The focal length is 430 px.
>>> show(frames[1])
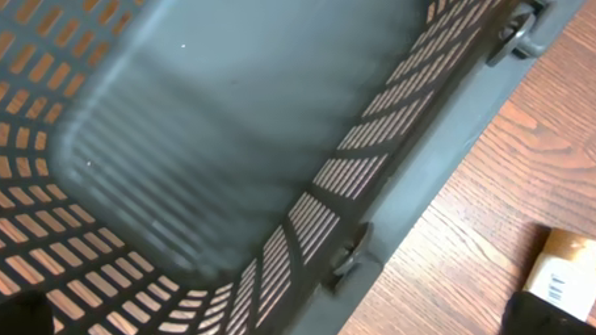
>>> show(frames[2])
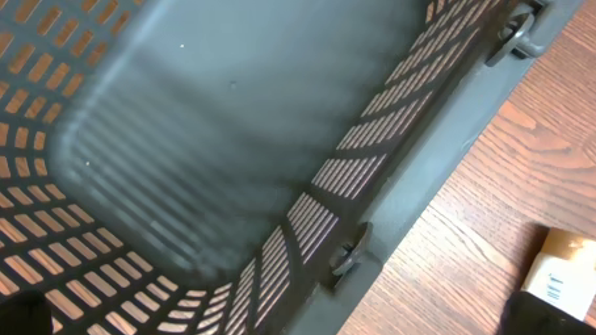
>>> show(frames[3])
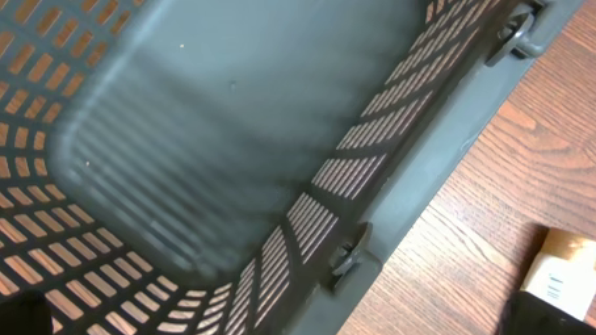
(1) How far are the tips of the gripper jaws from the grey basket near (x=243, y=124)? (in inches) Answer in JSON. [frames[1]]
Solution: {"result_in": 12.9}
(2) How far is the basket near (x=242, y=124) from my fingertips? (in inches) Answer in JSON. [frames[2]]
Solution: {"result_in": 12.8}
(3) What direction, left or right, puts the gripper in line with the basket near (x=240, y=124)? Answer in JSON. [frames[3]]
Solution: {"result": "left"}
